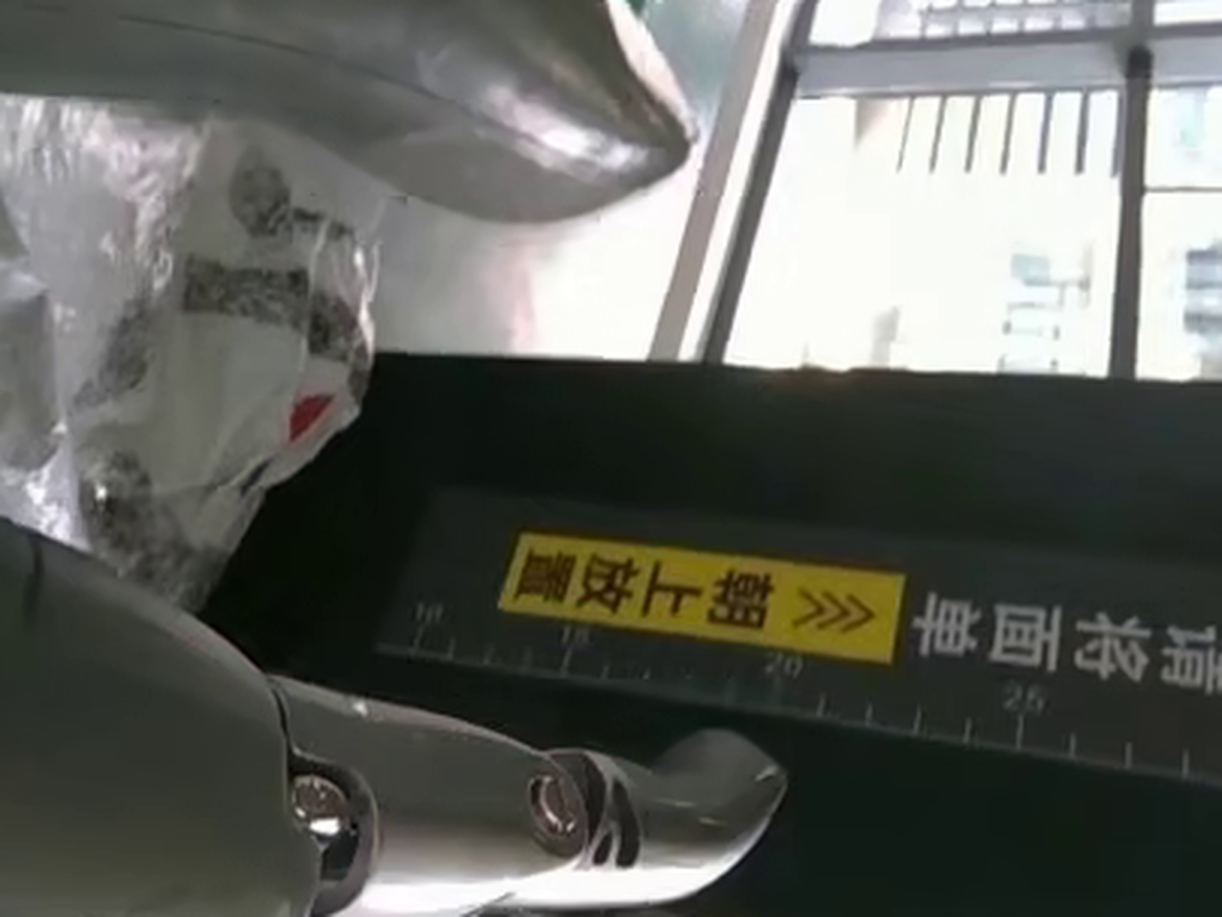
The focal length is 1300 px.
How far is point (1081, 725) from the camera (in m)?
0.25
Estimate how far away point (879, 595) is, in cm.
28.2
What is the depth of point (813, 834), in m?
0.26
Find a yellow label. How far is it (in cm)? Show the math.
Position in the image: (586, 580)
Endpoints: (512, 568), (898, 619)
Span in the image = sqrt((898 - 512)**2 + (619 - 568)**2) = 389 px
Physical span ~ 8.9 cm
Depth = focal length * physical span / span in the image = 1300 * 8.9 / 389 = 29.7 cm
